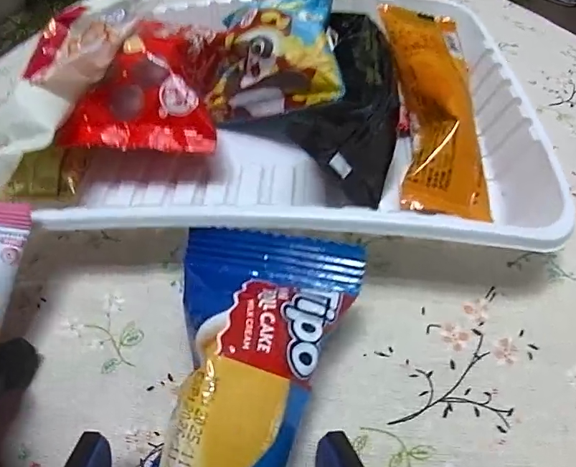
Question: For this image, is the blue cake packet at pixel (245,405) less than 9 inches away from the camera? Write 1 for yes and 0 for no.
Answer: 1

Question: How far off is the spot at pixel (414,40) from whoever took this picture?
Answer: 7.3 inches

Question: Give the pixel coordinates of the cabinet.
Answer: I can't find the cabinet in this picture.

